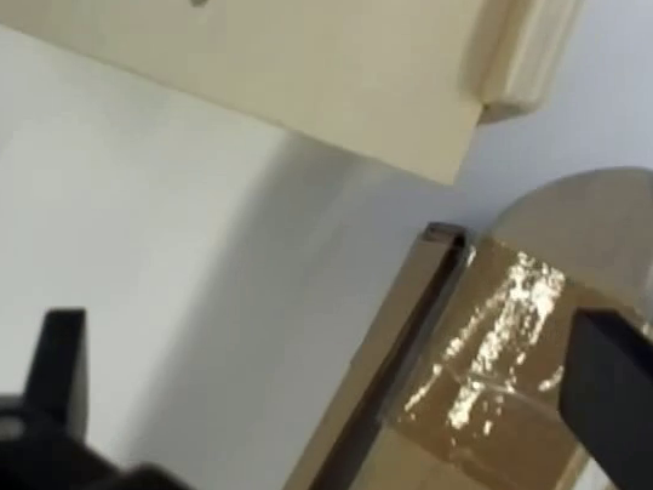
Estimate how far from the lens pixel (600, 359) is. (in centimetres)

15.6 centimetres.

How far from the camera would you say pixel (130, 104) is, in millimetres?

307 millimetres.

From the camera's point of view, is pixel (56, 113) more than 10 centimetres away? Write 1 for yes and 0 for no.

1

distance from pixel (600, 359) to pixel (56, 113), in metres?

0.212 metres.

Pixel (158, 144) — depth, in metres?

0.310 metres.

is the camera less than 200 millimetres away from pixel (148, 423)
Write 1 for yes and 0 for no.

0

